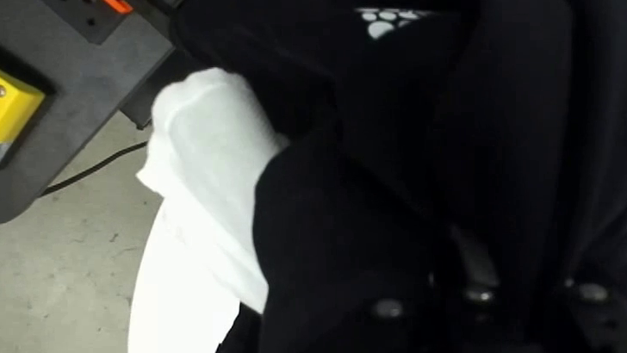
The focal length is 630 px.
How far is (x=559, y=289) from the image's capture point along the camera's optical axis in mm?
131

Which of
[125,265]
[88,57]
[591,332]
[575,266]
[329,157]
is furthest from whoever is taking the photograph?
[125,265]

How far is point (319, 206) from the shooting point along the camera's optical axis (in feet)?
0.538

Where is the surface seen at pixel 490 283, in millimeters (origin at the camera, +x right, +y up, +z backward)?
(37, -23, -130)

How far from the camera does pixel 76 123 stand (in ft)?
1.687

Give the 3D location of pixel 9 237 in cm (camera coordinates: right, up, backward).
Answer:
(-65.1, -13.2, -143.4)

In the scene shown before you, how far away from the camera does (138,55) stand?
0.506 metres

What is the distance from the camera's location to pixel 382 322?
11.5 centimetres

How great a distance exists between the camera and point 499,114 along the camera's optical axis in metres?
0.147

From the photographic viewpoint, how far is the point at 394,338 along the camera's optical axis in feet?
0.363

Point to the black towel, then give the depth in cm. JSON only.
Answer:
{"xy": [420, 133], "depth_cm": 16.4}

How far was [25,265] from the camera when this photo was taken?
144.4 centimetres

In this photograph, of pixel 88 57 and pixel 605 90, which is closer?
pixel 605 90

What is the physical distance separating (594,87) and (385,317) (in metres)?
0.080

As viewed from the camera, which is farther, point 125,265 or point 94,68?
point 125,265

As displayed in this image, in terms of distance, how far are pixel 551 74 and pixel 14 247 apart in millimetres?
1479

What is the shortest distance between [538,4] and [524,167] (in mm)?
44
